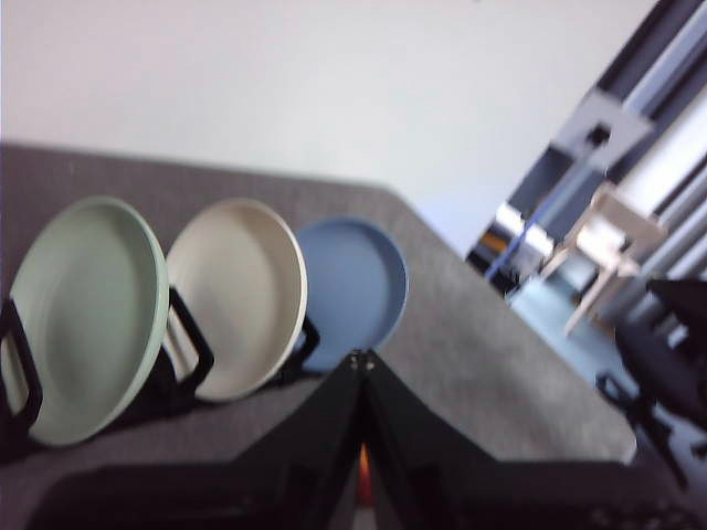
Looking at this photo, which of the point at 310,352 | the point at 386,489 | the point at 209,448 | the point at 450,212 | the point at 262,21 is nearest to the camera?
the point at 386,489

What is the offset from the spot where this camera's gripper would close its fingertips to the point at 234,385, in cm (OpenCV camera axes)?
(-12.0, 8.8, 34.4)

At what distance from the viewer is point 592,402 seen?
0.908 m

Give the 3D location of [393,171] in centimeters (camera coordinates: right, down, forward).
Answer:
(7.9, -23.1, 123.1)

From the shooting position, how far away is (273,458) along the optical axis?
0.261 feet

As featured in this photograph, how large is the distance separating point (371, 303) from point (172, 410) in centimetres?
24.6

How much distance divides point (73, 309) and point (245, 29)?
49.7 cm

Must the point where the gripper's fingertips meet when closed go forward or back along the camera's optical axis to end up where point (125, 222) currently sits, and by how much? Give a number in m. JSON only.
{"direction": "forward", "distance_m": 0.282}

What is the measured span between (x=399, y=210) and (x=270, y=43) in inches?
19.73

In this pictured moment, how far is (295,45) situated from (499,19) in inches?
18.80

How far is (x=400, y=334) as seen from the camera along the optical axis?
786 millimetres

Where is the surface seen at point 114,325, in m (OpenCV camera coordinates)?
(-0.202, 0.049, 0.411)

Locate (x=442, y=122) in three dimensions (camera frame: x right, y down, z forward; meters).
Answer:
(0.192, -0.342, 1.194)

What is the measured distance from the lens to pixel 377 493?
0.103 m

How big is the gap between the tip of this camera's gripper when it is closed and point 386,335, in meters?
0.441

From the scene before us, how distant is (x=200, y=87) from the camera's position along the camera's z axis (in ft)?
2.558

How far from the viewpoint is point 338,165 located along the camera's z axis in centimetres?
110.2

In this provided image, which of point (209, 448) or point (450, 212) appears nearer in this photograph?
point (209, 448)

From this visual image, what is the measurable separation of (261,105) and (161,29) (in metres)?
0.220

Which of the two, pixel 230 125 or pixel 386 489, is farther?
pixel 230 125

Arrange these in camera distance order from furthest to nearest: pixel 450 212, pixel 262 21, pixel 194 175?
pixel 450 212 → pixel 194 175 → pixel 262 21

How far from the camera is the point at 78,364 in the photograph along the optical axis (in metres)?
0.419

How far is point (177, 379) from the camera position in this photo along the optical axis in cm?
49.8

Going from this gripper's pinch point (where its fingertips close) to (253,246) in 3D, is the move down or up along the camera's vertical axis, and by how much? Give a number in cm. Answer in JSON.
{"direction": "up", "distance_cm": 4.6}

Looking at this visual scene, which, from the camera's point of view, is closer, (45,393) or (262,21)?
(45,393)

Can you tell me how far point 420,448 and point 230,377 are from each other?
435mm

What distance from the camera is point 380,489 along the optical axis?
0.325 feet
